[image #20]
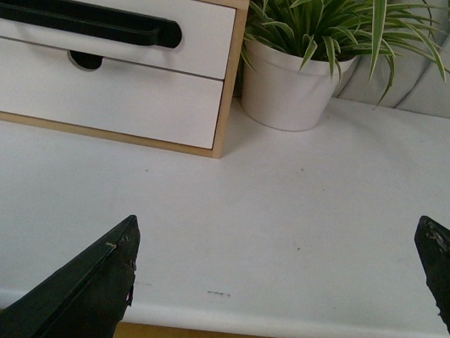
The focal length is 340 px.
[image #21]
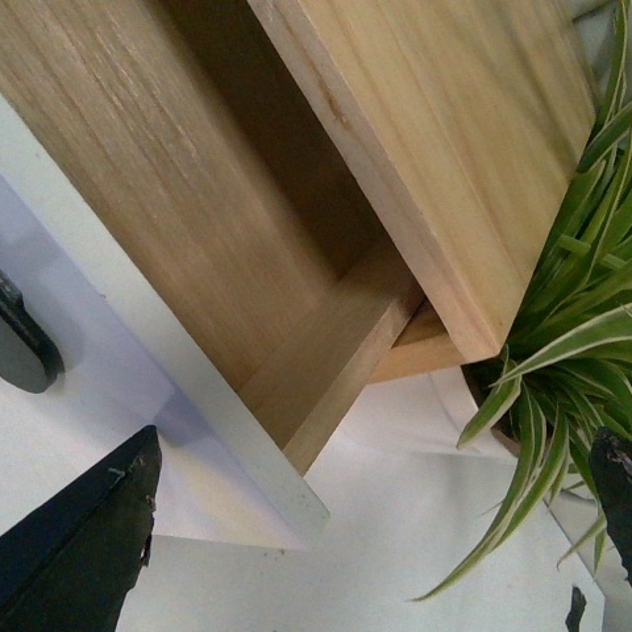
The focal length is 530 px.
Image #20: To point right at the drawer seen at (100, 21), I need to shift 15 centimeters to the left and 1 centimeter up.
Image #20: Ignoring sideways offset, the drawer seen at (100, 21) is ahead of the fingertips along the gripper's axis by 28 centimeters.
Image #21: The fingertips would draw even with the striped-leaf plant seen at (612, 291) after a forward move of 13 centimeters.
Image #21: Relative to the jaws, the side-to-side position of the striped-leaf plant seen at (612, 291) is 12 centimeters to the right.
